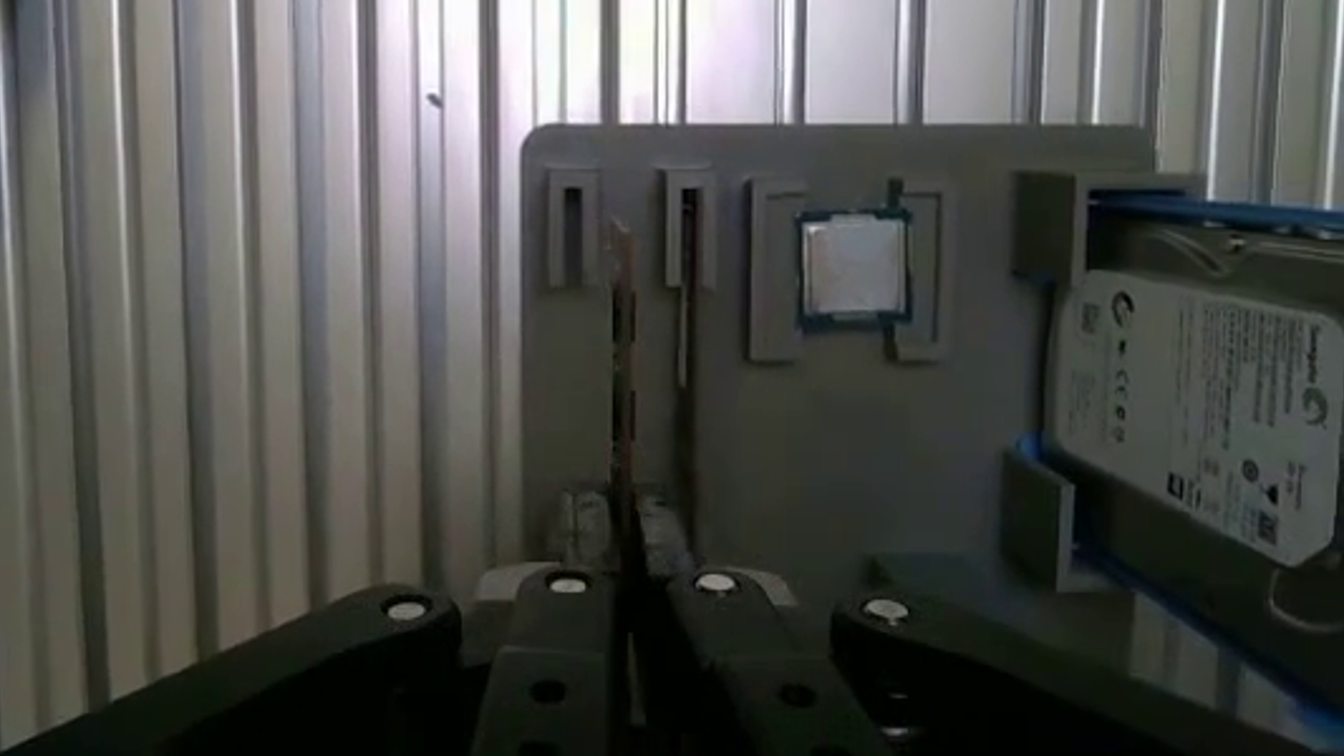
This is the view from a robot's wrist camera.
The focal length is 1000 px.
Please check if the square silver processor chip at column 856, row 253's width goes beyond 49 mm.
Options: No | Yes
No
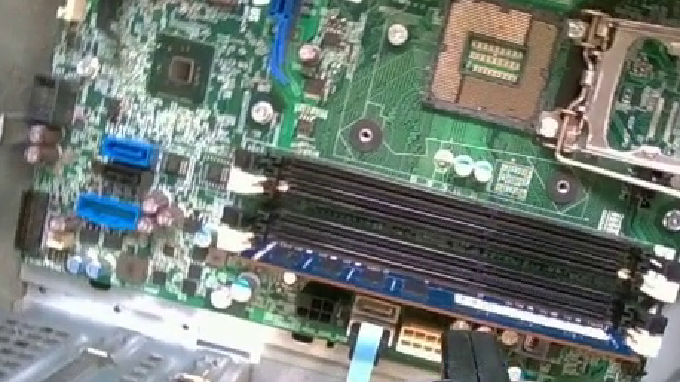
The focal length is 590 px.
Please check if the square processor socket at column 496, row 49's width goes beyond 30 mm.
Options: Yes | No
Yes
